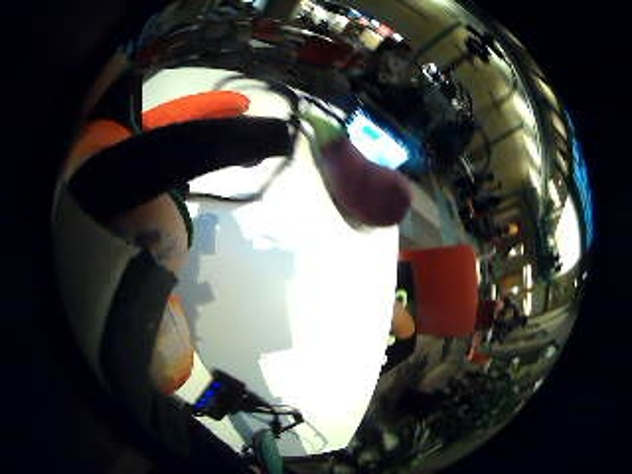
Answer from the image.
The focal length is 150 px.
Q1. What is the direct line distance between the spot at (419, 243) and the spot at (301, 259)?
1) 691.7 cm 2) 369.0 cm 3) 196.9 cm
A1. 3) 196.9 cm

Q2. From the camera, how far is the spot at (326, 162)?
1) 20.8 cm 2) 10.8 cm
A2. 1) 20.8 cm

Q3. What is the depth value of the spot at (210, 245)?
1) 14.0 cm 2) 7.8 cm
A3. 1) 14.0 cm

Q4. Is the spot at (239, 190) more distant from the camera than 33 cm?
1) Yes 2) No
A4. 2) No

Q5. what is distance of the spot at (346, 259) to the camera
1) 12.9 cm 2) 21.1 cm 3) 7.9 cm
A5. 2) 21.1 cm

Q6. Check whether the spot at (419, 243) lies at a greater depth than the spot at (301, 259).
1) No 2) Yes
A6. 2) Yes

